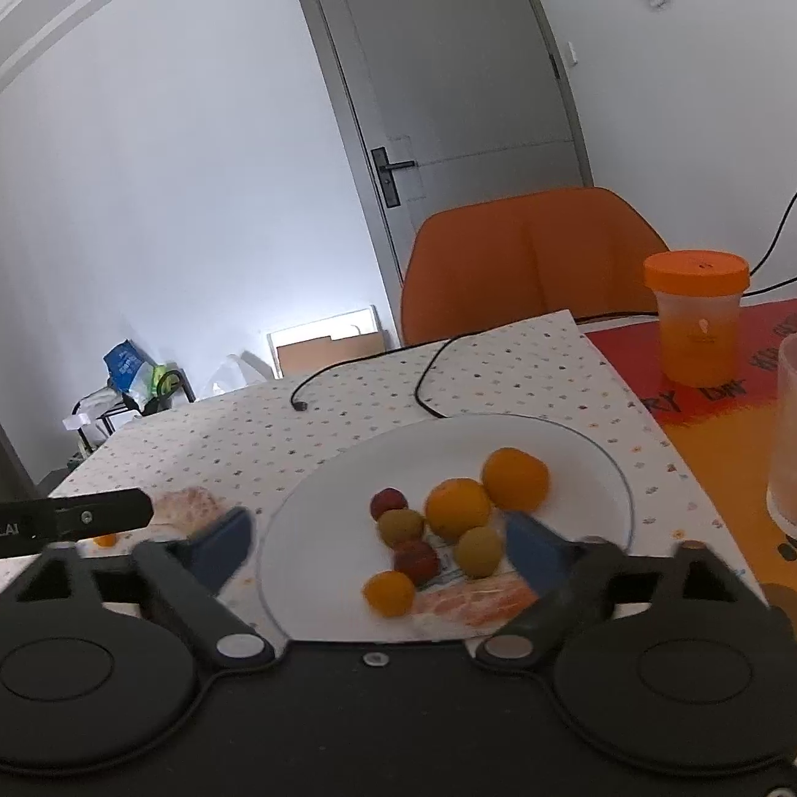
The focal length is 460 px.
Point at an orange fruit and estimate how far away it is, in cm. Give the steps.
Pixel: (514, 477)
Endpoints: (501, 508), (528, 454)
Size in the image = sqrt((528 - 501)**2 + (508 - 454)**2) = 60 px
Physical size ~ 3.5 cm
Depth = focal length * physical size / size in the image = 460 * 3.5 / 60 = 26.8 cm
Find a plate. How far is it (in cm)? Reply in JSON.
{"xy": [320, 552], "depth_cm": 26.8}
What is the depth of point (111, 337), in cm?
198.2
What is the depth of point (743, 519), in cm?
20.3
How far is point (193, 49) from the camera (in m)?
1.358
